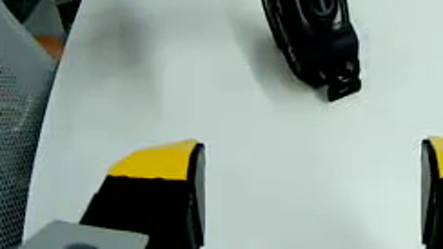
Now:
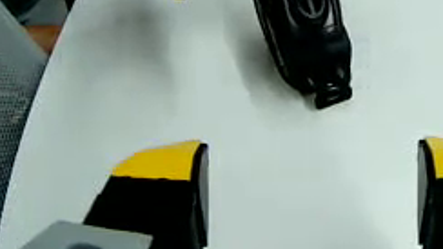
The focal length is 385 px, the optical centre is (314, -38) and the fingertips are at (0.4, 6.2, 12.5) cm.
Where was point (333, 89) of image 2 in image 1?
[344, 82]
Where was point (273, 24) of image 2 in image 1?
[284, 23]
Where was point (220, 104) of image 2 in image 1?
[230, 102]
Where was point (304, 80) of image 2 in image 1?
[315, 74]
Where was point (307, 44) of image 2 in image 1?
[316, 41]
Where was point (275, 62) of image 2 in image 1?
[286, 59]
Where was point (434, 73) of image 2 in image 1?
[434, 66]
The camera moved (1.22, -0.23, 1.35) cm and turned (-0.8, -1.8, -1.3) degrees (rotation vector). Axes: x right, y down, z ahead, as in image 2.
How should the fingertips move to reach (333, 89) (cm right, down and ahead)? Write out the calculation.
Match in image 1: (344, 82)
Lens distortion: small
With the camera's turn undone = (344, 82) rotated by (0.8, 1.8, 1.3) degrees = (353, 77)
Parallax in x = 353 - 333 = 20 px
Pixels from centre = 353 - 314 = 39 px
Depth = (focal length × move right - pixels from centre × move ahead) / parallax = (385 × 1.22 - 39 × 1.35) / 20 = (469.7 - 52.65) / 20 = 417.05 / 20 = 20.9 cm
Right of the camera ≈ 1.0 cm
Down from the camera ≈ 7.2 cm
From the fingertips = (right, down, depth) - fingertips = (1.0, 7.2, 20.9) - (0.4, 6.2, 12.5) = (0.6, 1.0, 8.4) cm
Between the fingers? no
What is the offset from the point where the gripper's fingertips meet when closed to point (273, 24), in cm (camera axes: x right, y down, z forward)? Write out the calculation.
Match in image 1: (284, 23)
Lens distortion: small
With the camera's turn undone = (284, 23) rotated by (0.8, 1.8, 1.3) degrees = (295, 17)
Parallax in x = 295 - 273 = 22 px
Pixels from centre = 295 - 314 = -19 px
Depth = (focal length × move right - pixels from centre × move ahead) / parallax = (385 × 1.22 - (-19) × 1.35) / 22 = (469.7 - (-25.65)) / 22 = 495.35 / 22 = 22.5 cm
Right of the camera = (x - centre x) × depth / focal length = (273 - 314) × 22.5 / 385 = -2.4 cm
Down from the camera = (y - centre y) × depth / focal length = (24 - (-38)) × 22.5 / 385 = 3.6 cm
From the fingertips = (right, down, depth) - fingertips = (-2.4, 3.6, 22.5) - (0.4, 6.2, 12.5) = (-2.8, -2.6, 10.0) cm
Between the fingers? no
